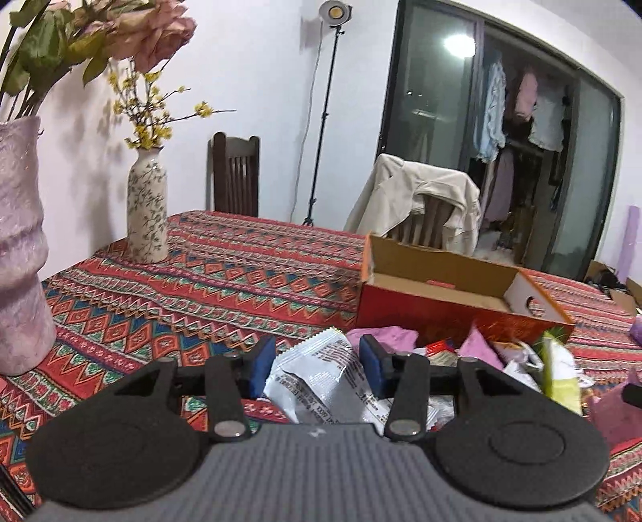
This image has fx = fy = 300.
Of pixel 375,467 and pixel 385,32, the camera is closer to pixel 375,467.
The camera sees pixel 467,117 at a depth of one hundred seventy-nine centimetres.
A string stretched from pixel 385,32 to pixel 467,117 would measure eighty-four centimetres.
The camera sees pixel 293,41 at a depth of one hundred thirty centimetres.
